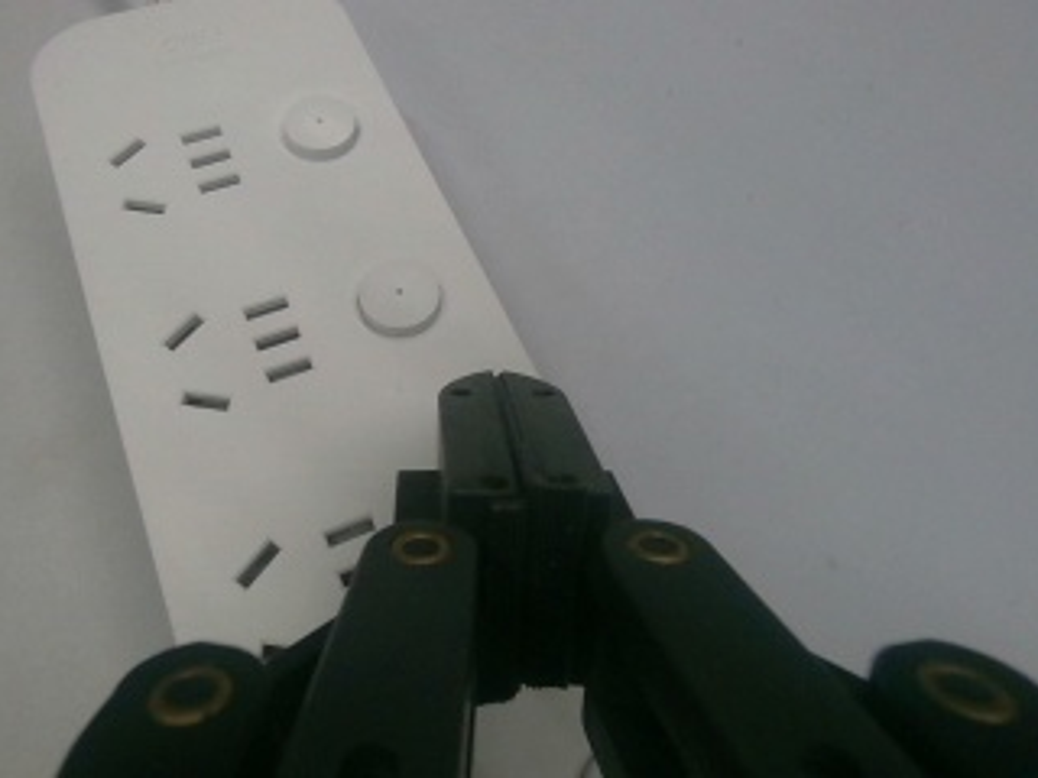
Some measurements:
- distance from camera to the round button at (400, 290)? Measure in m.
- 0.124 m.
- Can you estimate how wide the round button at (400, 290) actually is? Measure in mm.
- 14 mm.
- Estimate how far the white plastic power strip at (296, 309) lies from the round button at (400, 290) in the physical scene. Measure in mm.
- 18 mm.
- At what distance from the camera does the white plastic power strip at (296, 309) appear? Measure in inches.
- 4.8 in.
